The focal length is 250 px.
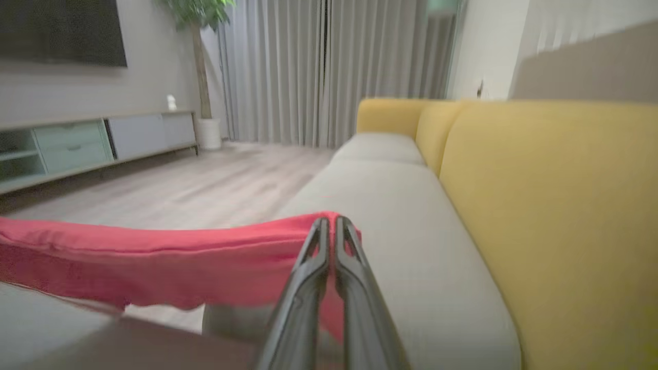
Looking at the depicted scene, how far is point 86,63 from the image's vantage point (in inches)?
71.73

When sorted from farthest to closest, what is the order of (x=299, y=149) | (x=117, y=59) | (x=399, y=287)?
1. (x=299, y=149)
2. (x=117, y=59)
3. (x=399, y=287)

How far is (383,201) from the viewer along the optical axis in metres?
0.778

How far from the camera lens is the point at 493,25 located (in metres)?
1.574

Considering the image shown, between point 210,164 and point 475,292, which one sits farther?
point 210,164

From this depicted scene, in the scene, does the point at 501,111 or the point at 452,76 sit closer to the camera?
the point at 501,111

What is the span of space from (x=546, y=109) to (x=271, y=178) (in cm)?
186.4

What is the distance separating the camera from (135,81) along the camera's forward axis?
228.2 cm

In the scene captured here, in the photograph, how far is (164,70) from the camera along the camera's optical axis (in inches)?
101.32

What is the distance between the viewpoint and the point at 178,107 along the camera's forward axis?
2796mm

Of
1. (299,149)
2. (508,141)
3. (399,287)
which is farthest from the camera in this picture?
(299,149)

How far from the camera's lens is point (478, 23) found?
1.891m

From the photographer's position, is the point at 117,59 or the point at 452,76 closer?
the point at 117,59

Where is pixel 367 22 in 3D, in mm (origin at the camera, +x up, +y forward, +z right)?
(2109, 2871, 441)

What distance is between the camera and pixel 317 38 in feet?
10.017

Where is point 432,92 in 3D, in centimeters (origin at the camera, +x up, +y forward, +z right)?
(134.4, 297.6, 121.9)

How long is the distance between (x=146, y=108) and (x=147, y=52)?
20.79 inches

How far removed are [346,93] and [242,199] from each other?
217.9 cm

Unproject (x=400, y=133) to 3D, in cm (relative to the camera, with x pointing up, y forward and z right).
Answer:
(67.8, 238.5, 66.6)

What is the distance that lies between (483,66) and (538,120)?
154.5cm

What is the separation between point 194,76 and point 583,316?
3677mm

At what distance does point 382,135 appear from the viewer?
219.6 centimetres

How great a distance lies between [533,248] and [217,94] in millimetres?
3824
